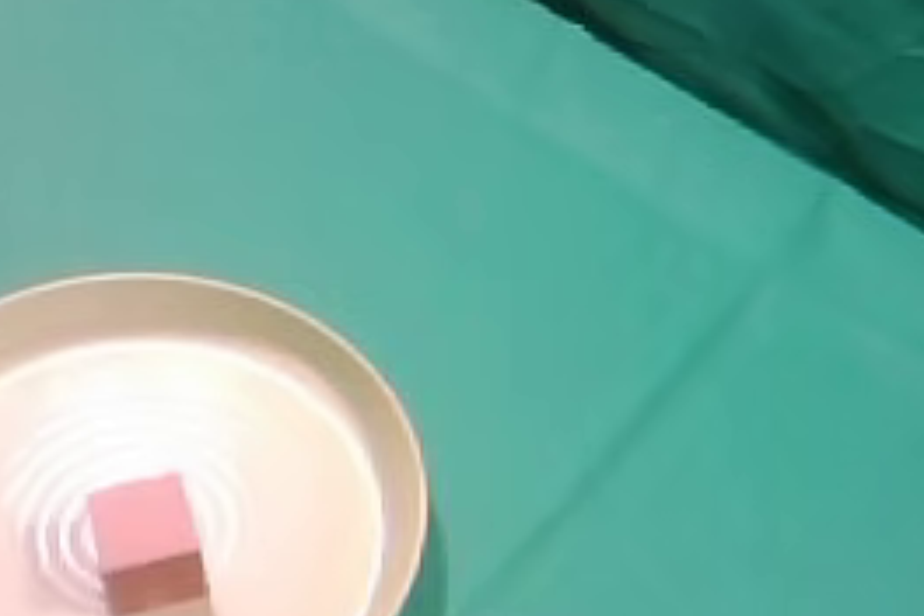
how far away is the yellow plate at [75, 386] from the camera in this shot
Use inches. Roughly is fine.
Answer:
About 23 inches
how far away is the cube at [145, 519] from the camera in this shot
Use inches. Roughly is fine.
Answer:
About 21 inches
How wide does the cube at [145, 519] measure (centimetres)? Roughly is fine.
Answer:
About 3 centimetres
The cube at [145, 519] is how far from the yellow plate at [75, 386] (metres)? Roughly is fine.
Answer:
About 0.08 metres
